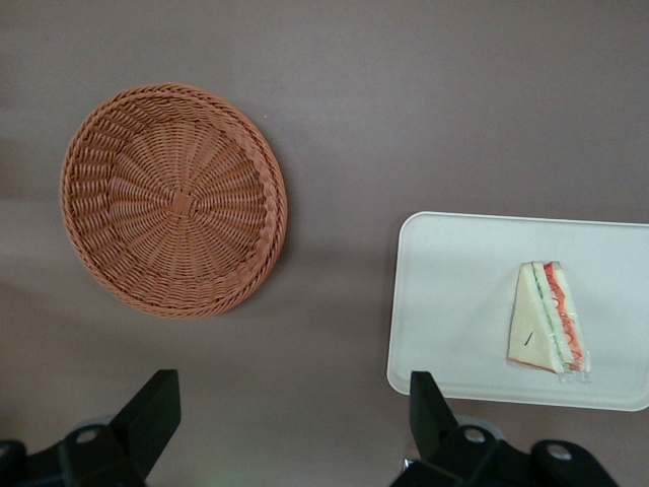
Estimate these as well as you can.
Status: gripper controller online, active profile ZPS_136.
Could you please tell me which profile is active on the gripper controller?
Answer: The active profile is ZPS_136.
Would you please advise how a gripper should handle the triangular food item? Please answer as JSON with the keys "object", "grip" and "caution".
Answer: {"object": "wrapped sandwich", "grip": "close gently on its two opposite long sides", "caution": "use light force so that the soft bread and filling are not squashed"}
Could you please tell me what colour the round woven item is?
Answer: Reddish brown
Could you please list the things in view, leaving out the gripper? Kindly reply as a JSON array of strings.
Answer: ["round woven basket", "white rectangular tray", "wrapped sandwich"]
Identify whichever of point 553,336 and point 304,446 lies farther from the camera.
Answer: point 304,446
What distance is the tray at pixel 446,305 from the camera at (inches)?
Answer: 21 in
I'd like to know the distance between point 304,446 and the tray at pixel 446,305. [inches]
Answer: 12 in
From where the camera stands, is point 564,159 or point 55,293 closer?
Answer: point 564,159
